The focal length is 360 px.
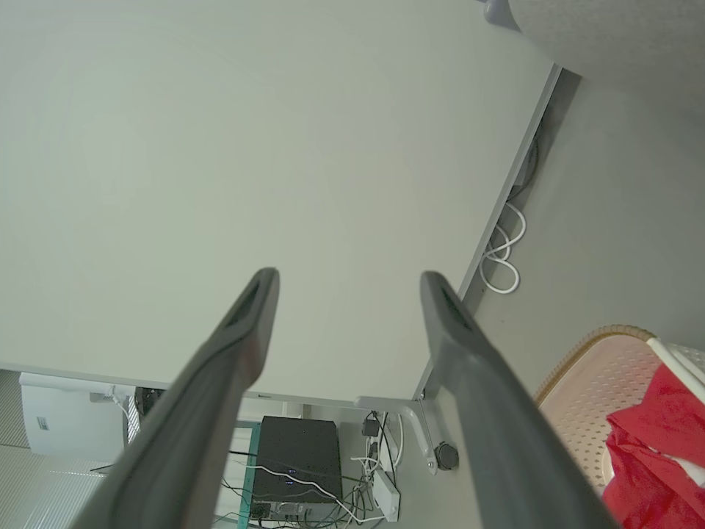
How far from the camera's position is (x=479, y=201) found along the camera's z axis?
756 millimetres

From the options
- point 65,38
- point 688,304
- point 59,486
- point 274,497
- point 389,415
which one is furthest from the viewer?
point 59,486

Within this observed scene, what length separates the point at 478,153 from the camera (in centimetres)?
70.6

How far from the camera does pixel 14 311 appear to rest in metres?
0.776

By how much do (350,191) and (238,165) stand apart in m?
0.220

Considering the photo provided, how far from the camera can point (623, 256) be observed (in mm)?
536

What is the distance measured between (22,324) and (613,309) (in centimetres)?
118.9

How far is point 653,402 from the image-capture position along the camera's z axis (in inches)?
14.70

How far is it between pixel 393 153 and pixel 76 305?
0.763m

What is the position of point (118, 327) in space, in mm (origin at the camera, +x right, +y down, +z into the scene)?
(-543, 146, 820)

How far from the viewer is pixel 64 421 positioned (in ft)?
3.615

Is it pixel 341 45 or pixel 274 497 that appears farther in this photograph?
pixel 274 497

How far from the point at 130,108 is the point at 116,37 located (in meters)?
0.109

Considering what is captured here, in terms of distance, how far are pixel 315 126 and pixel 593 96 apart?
0.513m

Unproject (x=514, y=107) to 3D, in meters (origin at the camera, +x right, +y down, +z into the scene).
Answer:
(0.307, -0.298, 0.670)

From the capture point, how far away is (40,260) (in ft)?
2.371

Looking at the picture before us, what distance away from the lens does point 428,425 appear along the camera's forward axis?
1.060 m

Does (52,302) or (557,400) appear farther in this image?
(52,302)

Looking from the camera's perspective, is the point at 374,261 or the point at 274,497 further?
the point at 274,497

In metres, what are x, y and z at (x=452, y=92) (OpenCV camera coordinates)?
(0.181, -0.313, 0.647)

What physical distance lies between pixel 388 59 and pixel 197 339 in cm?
73.2

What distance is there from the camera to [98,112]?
1.979ft

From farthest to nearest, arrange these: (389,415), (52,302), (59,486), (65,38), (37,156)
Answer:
(59,486)
(389,415)
(52,302)
(37,156)
(65,38)
